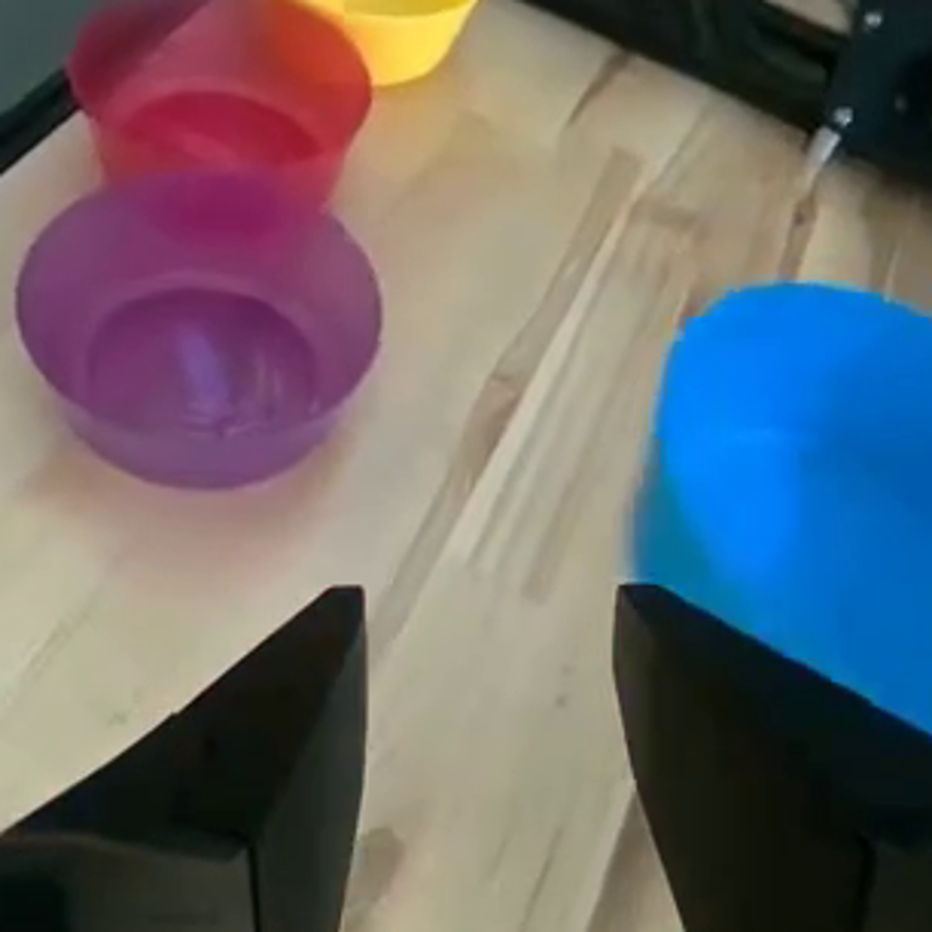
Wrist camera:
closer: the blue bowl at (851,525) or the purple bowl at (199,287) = The blue bowl.
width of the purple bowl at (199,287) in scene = 119 millimetres.
